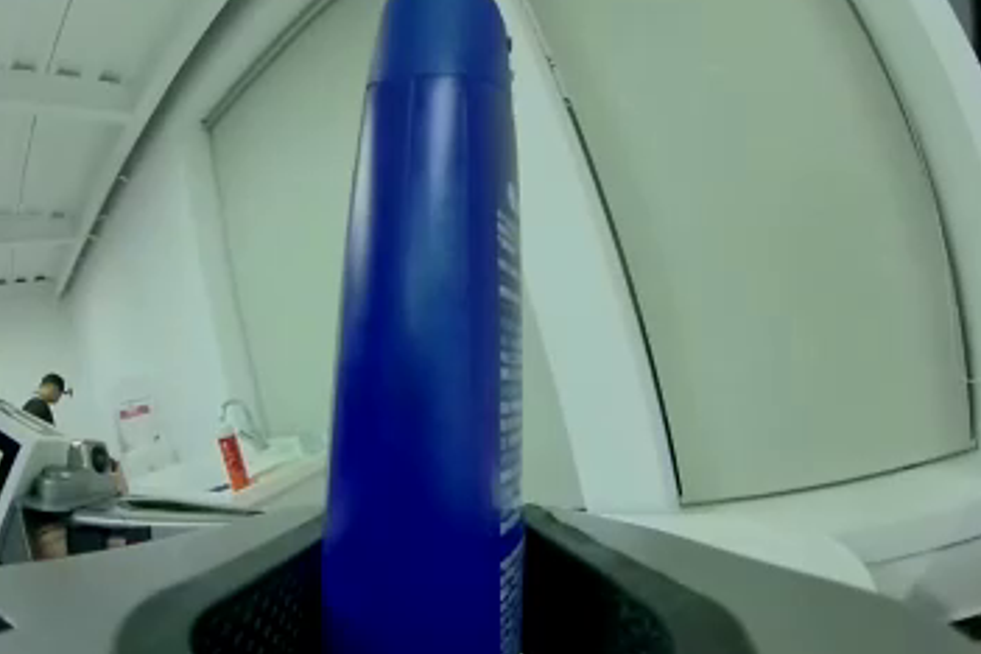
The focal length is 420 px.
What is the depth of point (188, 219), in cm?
203.7
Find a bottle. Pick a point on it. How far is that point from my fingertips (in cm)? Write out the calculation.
Where the fingertips would meet: pixel (408, 504), depth ≈ 10.7 cm
Bottle: pixel (423, 540), depth ≈ 6.2 cm
Ahead = object depth - fingertip depth = 6.2 - 10.7 = -4.5 cm
Right of the fingertips ≈ 0.5 cm
Down from the fingertips ≈ -1.5 cm
Total distance = sqrt(ahead^2 + right^2 + down^2) = sqrt((-4.5)^2 + 0.5^2 + (-1.5)^2) = 4.8 cm
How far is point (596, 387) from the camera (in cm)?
98.1
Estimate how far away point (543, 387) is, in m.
1.207
